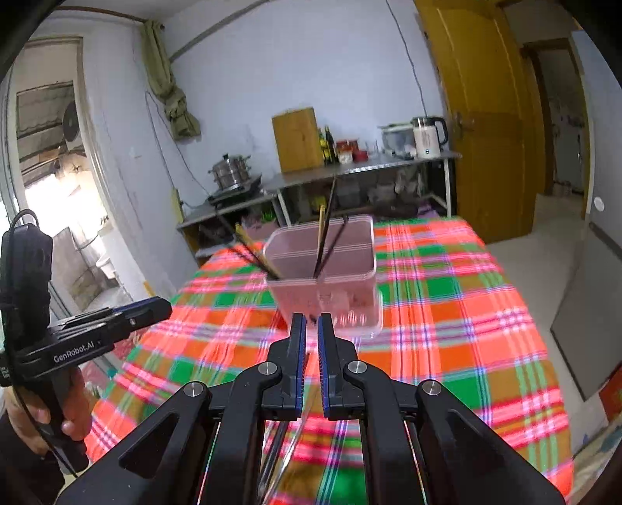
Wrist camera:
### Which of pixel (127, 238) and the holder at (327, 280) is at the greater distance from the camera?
Pixel (127, 238).

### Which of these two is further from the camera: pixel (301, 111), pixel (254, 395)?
Pixel (301, 111).

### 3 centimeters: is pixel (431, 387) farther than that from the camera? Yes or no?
Yes.

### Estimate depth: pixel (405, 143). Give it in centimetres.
131 centimeters.

